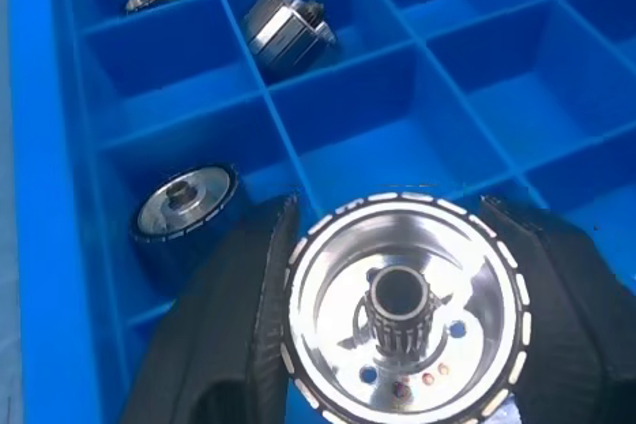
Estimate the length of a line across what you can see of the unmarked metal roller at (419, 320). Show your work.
Actual size ≈ 3.5 cm
Opposite edges: (287, 311), (531, 329)
Size in pixels = √((531 − 287)² + (329 − 311)²) = 245 px
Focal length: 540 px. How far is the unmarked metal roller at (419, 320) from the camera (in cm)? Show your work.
Distance = focal length × actual size / size in pixels = 540 × 3.5 / 245 = 7.7 cm
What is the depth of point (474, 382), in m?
0.075
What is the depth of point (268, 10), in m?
0.189
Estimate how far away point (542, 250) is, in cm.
8.0
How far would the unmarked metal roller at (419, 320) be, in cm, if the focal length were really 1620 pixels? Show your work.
Distance = focal length × actual size / size in pixels = 1620 × 3.5 / 245 = 23.1 cm
